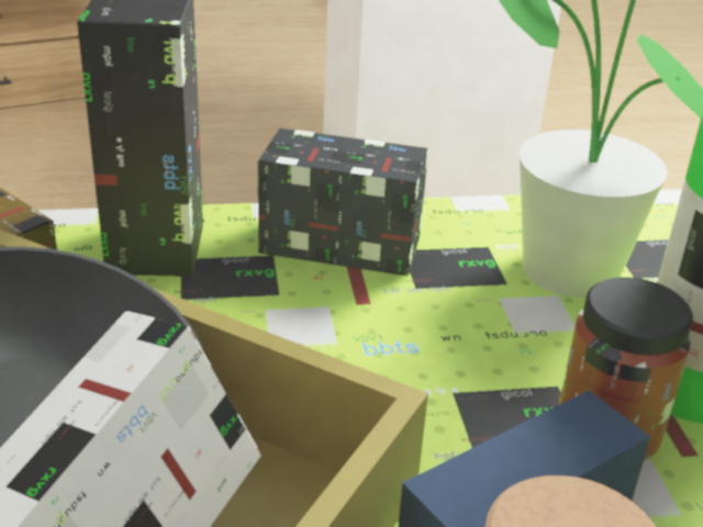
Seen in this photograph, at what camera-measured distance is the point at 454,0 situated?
1.666m

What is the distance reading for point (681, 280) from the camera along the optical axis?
1.914ft

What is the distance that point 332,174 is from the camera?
0.710 meters

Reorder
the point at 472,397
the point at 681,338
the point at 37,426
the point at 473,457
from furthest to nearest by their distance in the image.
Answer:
the point at 472,397
the point at 681,338
the point at 473,457
the point at 37,426

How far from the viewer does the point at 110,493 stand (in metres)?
0.384

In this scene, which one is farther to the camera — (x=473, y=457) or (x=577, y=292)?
(x=577, y=292)

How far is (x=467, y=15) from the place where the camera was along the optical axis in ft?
5.526

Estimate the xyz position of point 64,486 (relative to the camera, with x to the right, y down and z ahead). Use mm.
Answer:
(-108, 84, 364)

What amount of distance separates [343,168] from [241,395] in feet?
0.693

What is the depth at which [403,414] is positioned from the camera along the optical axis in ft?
1.644

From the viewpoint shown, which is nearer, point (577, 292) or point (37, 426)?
point (37, 426)

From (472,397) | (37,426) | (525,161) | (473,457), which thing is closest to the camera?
(37,426)

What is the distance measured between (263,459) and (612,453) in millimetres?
198

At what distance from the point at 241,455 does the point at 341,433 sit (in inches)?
4.27

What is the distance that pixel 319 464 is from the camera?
56.8 centimetres

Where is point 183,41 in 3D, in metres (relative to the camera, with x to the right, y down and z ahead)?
(-0.111, -0.148, 0.645)

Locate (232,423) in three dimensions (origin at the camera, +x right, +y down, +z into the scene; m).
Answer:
(-0.054, 0.072, 0.439)

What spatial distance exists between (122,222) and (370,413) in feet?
0.894

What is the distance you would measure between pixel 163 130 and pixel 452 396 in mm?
265

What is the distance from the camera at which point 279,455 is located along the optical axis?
573 millimetres

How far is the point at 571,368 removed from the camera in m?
0.573

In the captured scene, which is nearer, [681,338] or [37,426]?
[37,426]

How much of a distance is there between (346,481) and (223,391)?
0.077 m
